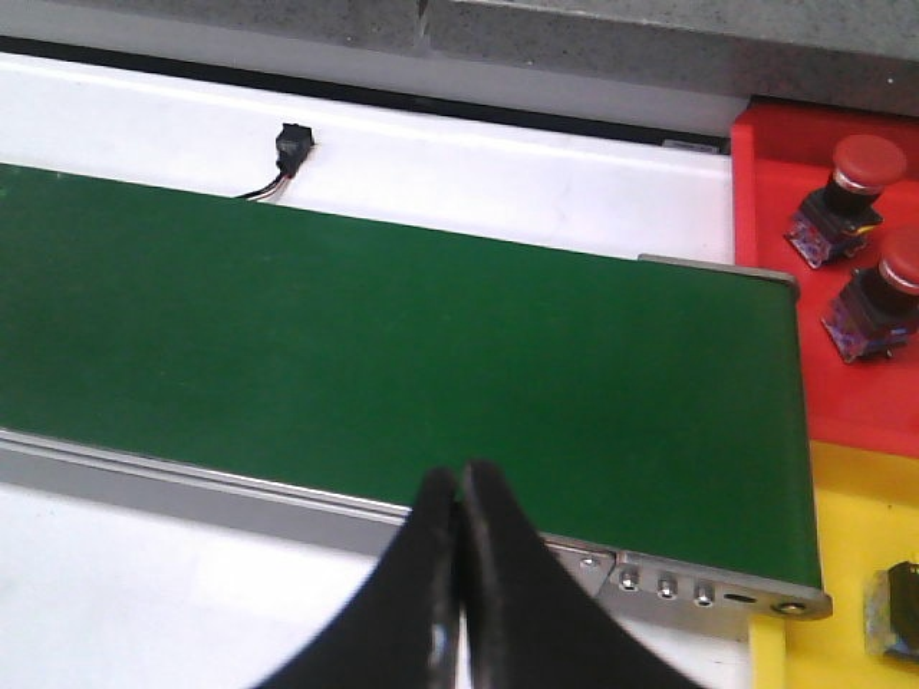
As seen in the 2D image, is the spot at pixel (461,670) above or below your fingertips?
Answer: Below.
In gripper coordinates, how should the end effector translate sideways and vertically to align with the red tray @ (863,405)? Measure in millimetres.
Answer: 218mm to the right, then 102mm down.
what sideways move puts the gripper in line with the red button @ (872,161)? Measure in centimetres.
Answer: 22.5cm to the right.
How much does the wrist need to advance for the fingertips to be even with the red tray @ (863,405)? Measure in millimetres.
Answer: 242mm.
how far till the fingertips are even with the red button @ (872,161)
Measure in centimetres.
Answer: 29.1cm.
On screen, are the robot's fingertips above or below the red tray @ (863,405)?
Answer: Below.
